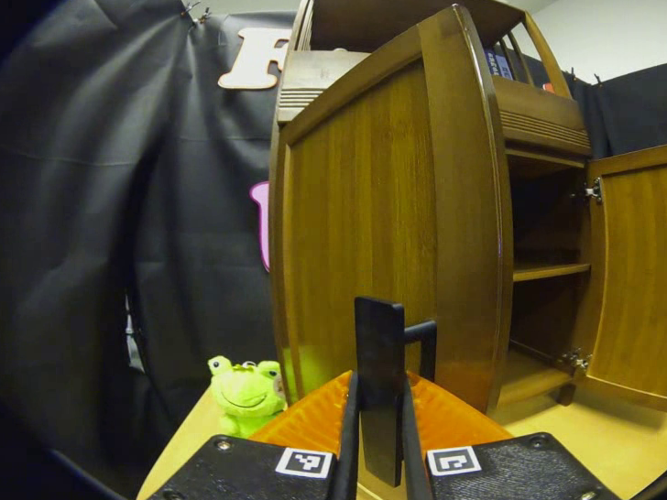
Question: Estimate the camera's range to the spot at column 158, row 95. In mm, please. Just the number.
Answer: 532

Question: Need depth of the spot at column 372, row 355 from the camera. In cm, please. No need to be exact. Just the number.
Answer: 12

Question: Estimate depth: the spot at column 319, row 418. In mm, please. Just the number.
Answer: 93

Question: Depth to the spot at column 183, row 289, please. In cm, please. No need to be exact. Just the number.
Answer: 66

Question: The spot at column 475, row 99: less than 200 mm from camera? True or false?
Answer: true

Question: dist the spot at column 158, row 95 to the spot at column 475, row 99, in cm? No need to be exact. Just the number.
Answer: 75

